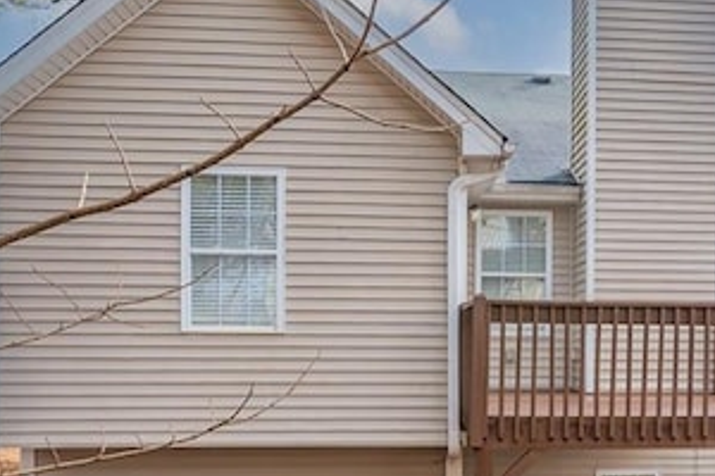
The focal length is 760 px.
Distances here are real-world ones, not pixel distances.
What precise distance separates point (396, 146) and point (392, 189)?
35 centimetres

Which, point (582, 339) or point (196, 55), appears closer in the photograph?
point (582, 339)

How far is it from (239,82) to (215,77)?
0.19 m

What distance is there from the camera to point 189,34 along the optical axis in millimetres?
6768

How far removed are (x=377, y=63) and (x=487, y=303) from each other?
7.64 ft

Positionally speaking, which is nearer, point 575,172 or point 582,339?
point 582,339

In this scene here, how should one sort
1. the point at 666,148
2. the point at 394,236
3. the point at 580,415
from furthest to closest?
the point at 666,148, the point at 394,236, the point at 580,415

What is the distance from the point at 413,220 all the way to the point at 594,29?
3.11 meters

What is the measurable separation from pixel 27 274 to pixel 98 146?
3.82ft

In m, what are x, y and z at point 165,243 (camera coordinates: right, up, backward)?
(-1.51, -0.08, -6.55)

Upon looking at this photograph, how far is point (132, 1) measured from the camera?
6.70 meters

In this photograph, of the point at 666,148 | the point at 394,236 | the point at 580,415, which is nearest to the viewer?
the point at 580,415

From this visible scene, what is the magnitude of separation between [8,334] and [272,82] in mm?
2904

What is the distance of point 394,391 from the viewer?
6.27 m

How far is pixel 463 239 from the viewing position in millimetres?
6406

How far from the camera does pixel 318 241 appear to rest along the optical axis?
21.1 ft

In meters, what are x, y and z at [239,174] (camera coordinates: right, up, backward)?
(-0.92, 0.49, -6.58)

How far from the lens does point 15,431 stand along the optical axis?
6395 mm

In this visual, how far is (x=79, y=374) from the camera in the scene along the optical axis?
21.1 feet

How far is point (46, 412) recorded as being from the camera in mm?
6413

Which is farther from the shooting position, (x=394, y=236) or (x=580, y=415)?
(x=394, y=236)

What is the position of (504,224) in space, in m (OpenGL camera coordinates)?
(1.58, 0.14, -8.03)

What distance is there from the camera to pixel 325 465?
679 centimetres
